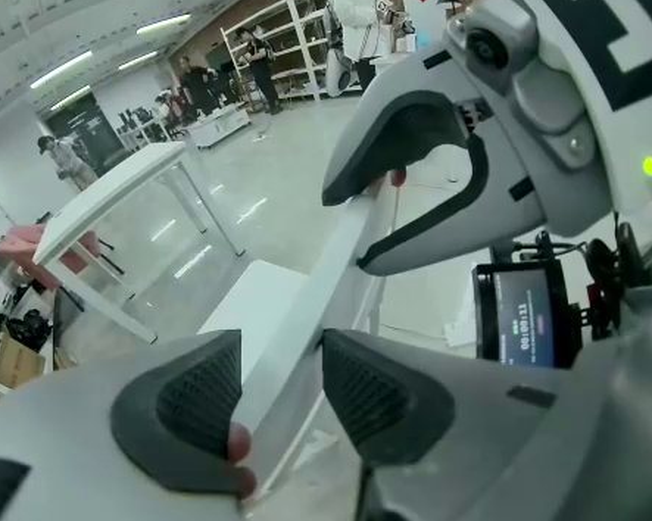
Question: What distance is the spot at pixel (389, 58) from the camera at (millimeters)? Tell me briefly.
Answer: It's 1016 mm away.

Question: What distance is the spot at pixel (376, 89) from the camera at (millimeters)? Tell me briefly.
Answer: 102 mm, roughly.

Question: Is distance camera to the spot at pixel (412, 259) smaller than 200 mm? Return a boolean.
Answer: true

